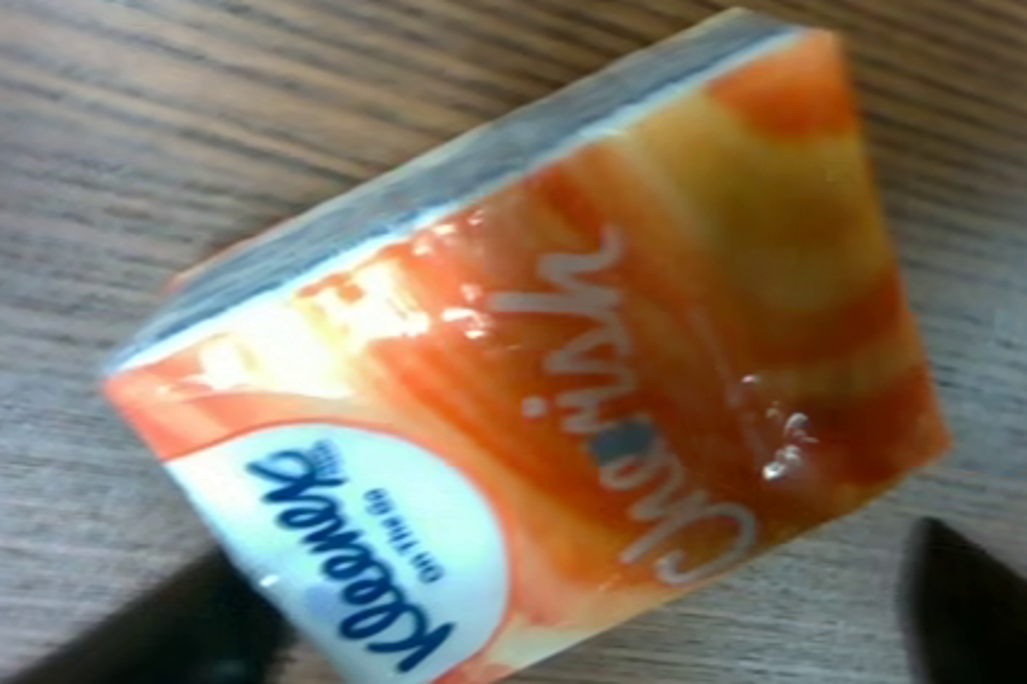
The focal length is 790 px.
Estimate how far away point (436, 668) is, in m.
0.082
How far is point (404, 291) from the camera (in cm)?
6.8
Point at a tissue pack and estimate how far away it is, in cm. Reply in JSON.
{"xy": [554, 380], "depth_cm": 7.2}
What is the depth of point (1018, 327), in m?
0.119
